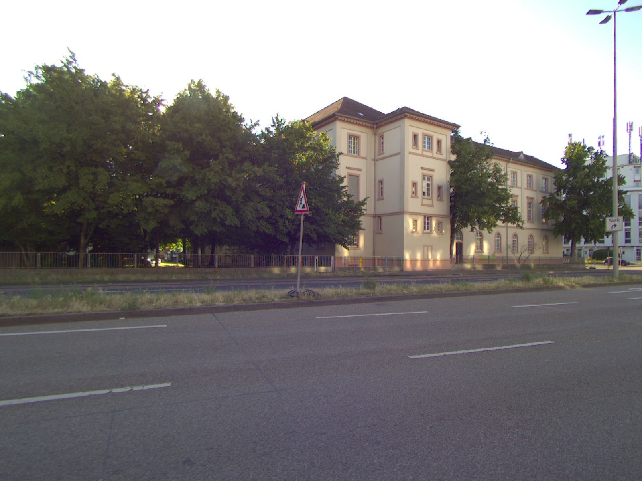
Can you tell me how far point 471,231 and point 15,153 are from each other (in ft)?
136

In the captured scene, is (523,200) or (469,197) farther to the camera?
(523,200)

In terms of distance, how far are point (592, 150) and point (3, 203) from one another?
195 feet

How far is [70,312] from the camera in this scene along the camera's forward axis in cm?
743

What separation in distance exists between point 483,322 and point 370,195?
28823 millimetres

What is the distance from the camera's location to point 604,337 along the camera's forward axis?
22.5 ft

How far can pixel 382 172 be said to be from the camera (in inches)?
1393

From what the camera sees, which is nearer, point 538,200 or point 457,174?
point 457,174

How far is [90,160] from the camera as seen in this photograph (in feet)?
81.6

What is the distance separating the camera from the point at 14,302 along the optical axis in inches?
299

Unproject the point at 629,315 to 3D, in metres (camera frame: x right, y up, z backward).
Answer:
(7.11, -1.67, -9.27)

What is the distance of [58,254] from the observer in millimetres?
28189

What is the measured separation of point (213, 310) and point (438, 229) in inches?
1190

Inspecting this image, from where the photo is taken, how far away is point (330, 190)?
26.9 meters

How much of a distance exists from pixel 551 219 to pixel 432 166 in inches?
1156

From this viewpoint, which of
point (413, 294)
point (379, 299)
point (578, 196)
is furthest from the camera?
point (578, 196)

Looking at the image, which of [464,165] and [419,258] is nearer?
[419,258]

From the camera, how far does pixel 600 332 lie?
7.34m

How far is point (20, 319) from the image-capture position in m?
7.01

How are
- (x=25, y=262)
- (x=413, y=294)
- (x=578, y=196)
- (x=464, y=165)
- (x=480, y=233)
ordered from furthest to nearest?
(x=578, y=196), (x=480, y=233), (x=464, y=165), (x=25, y=262), (x=413, y=294)

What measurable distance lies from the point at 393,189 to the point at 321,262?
29.1 ft

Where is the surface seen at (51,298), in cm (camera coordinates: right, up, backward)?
(-549, -114, -791)

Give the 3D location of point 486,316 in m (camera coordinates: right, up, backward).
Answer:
(3.64, -1.60, -8.78)
